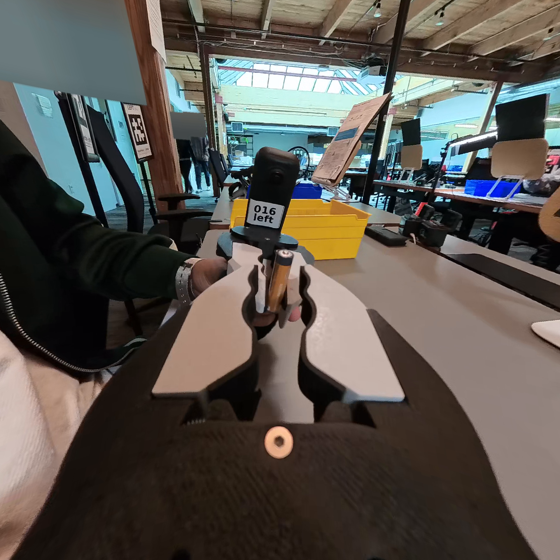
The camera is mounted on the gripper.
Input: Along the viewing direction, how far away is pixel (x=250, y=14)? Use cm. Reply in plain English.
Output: 444.0 centimeters or so.
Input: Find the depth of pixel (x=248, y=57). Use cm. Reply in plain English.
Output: Roughly 478.0 centimeters.
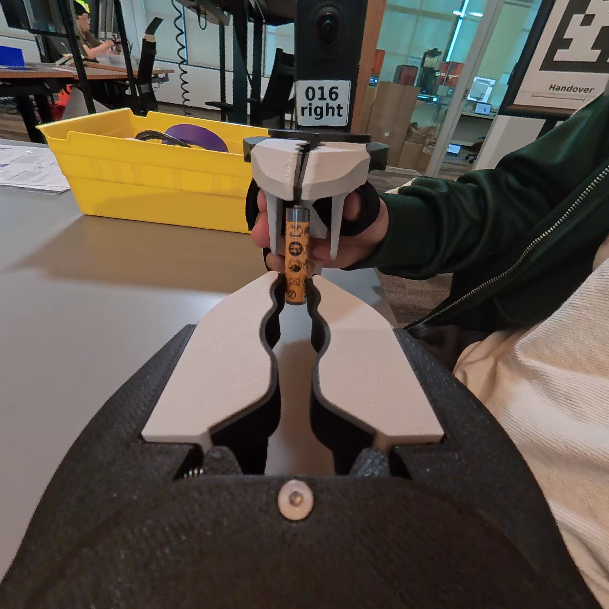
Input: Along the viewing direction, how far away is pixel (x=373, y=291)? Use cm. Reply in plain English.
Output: 33.3 centimeters or so.
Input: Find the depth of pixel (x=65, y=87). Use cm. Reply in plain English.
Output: Roughly 365.9 centimeters.
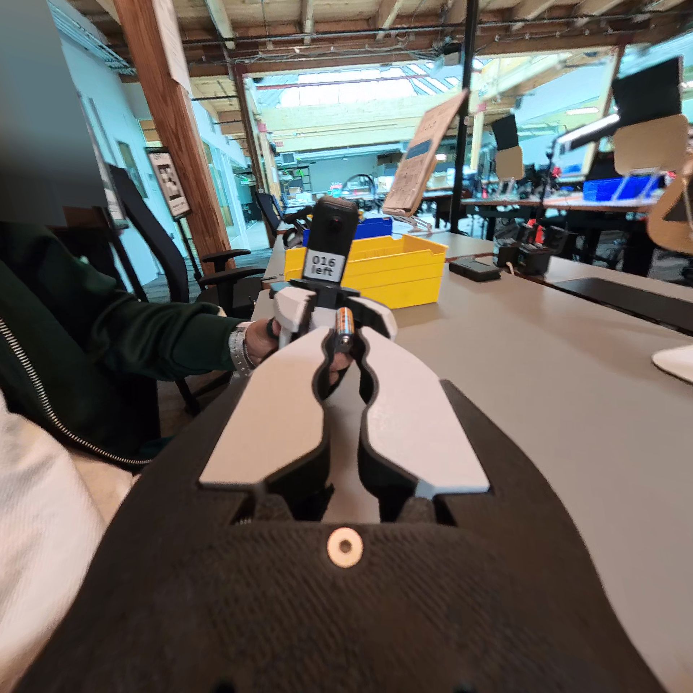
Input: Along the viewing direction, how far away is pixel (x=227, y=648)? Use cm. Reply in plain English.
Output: 4.0 centimeters or so.
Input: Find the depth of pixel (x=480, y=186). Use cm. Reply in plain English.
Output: Roughly 382.5 centimeters.
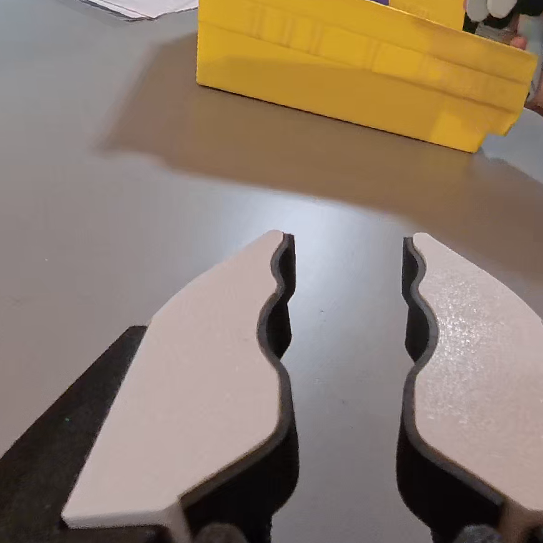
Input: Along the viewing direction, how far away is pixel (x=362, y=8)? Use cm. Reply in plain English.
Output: 36.5 centimeters or so.
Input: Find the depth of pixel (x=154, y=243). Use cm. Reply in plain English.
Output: Roughly 27.3 centimeters.
